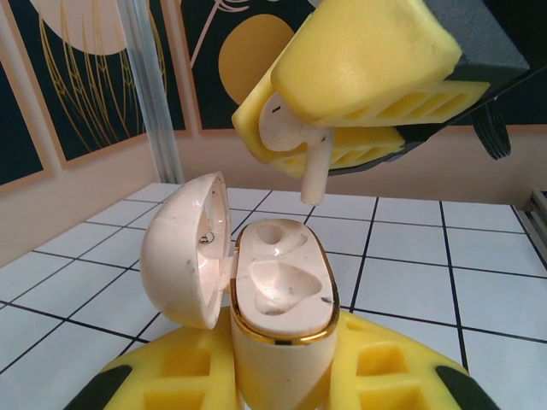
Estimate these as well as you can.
Camera distance of the case at <278, 320> in cm? Number only.
6.1
what depth is pixel <211, 377> at
I need it in cm. Number only.
6.0
Can you tell how far the pale bud at <298, 137> is from the camera in cm? Number only.
8.1
Pixel <440, 117> is how far from the camera in cm? Number only.
10.2
how far apart the case at <278, 320> and the pale bud at <298, 137>
I need it in cm. Number only.
4.2
I want to know how far pixel <214, 48> is from the camera. I need it in cm. Number only.
66.1
For my depth test, please say which of pixel <447, 206> and pixel <373, 33> is the farther object.
pixel <447, 206>
ok so pixel <69, 46> and pixel <512, 53>, which one is further away from the camera in this shot
pixel <69, 46>
